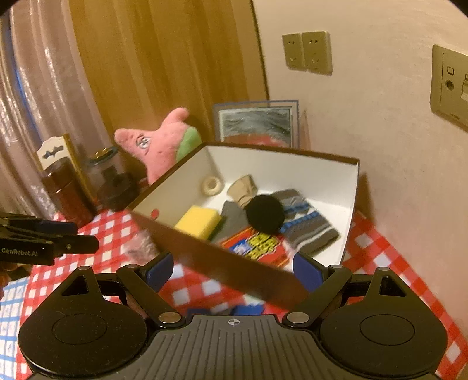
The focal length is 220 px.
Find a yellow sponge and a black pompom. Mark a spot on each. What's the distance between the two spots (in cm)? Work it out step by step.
Yellow sponge: at (199, 222), depth ≈ 40.2 cm
Black pompom: at (263, 210), depth ≈ 38.6 cm
Offset across the image ≈ 12.0 cm
Depth offset = 40.2 − 38.6 = 1.6 cm
Total distance = √(offset across the image² + depth offset²) = √(12.0² + 1.6²) = 12.1 cm
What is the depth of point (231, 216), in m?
0.432
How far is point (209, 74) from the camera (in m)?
0.536
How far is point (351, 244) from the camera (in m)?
0.338
